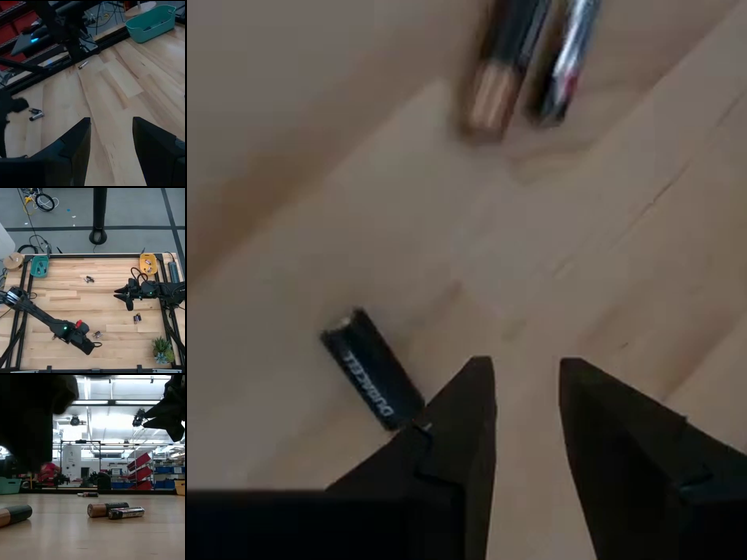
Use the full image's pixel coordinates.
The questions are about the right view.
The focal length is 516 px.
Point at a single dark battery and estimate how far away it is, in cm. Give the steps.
Position in the image: (370, 368)
Opposite edges: (353, 386), (395, 357)
Size in the image = √((395 - 353)² + (386 - 357)²) = 51 px
True size ≈ 1.3 cm
Distance from the camera = focal length · true size / size in the image = 516 · 1.3 / 51 = 13.2 cm
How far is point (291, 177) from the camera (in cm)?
13.3
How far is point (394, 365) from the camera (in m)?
0.142
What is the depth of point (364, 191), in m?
0.140
